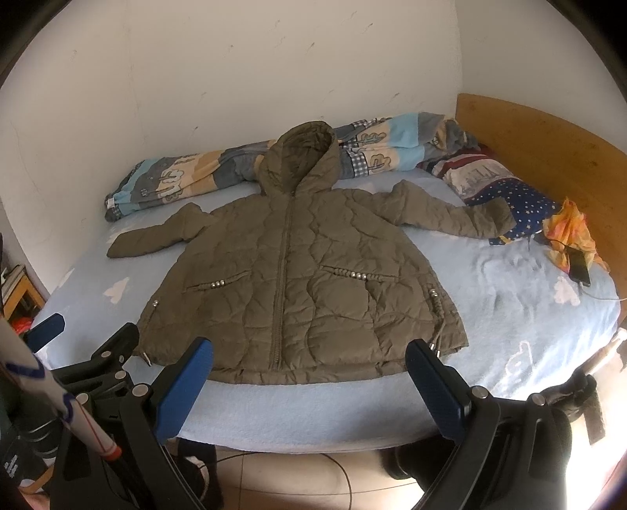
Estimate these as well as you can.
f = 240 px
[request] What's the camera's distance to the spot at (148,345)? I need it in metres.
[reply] About 0.337 m.
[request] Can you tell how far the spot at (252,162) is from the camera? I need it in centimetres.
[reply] About 86.1 cm.
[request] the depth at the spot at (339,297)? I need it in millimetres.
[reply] Roughly 371 mm.
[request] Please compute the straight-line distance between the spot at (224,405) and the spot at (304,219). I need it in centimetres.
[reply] 42.9 cm or so.
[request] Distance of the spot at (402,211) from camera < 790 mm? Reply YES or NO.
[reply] YES
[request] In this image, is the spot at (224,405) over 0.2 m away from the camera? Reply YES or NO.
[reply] YES
